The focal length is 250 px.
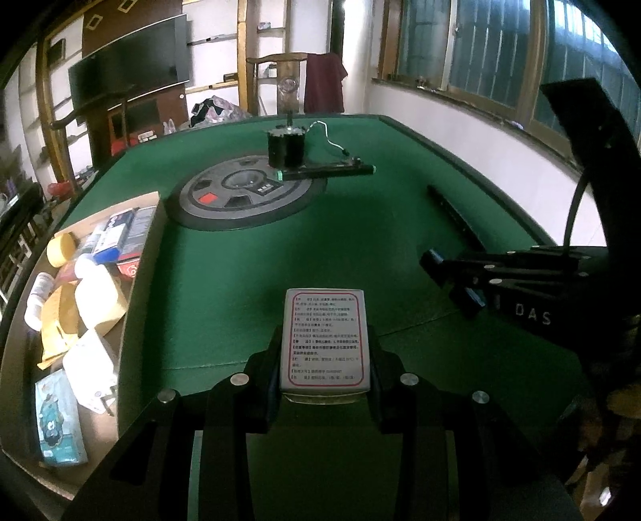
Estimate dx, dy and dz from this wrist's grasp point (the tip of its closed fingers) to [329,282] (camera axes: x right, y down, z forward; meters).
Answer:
(0.007, -0.026, 0.071)

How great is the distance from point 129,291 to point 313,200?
228 mm

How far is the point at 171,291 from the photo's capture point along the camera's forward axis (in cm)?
18.6

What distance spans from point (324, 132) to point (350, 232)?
1.197 feet

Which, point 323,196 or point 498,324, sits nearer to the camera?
point 498,324

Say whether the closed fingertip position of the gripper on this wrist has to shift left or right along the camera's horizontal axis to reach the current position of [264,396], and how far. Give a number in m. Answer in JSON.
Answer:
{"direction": "left", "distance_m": 0.018}

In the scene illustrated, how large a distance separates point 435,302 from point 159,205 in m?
0.294

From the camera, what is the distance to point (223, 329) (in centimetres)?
16.7

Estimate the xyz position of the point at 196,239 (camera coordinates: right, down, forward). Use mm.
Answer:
(-130, -34, 232)

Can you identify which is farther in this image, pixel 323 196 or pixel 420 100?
pixel 420 100

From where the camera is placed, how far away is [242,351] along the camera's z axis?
0.515ft

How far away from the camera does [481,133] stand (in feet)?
2.935

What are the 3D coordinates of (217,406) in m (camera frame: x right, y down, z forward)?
(-0.031, 0.041, 0.062)

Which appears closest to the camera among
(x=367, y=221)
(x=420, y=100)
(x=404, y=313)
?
(x=404, y=313)

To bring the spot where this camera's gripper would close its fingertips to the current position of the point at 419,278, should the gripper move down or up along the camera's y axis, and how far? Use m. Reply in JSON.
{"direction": "up", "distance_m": 0.029}

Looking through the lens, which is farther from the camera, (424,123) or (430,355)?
(424,123)

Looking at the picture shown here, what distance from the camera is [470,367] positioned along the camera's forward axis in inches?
5.92

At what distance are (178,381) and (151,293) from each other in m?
0.092

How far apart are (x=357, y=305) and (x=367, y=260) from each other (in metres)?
0.121

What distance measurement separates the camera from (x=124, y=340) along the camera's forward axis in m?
0.115

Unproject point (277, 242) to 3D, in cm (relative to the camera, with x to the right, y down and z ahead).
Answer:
(-4.2, -2.9, 23.1)

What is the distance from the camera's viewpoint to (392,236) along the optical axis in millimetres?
245

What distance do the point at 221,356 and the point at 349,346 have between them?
0.103 meters

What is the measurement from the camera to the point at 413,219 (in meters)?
0.270

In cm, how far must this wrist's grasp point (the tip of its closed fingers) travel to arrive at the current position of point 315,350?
3.9

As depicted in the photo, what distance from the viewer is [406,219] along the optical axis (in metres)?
0.269

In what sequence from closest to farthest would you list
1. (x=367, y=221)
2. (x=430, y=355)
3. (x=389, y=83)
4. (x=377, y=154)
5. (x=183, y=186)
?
1. (x=430, y=355)
2. (x=367, y=221)
3. (x=183, y=186)
4. (x=377, y=154)
5. (x=389, y=83)
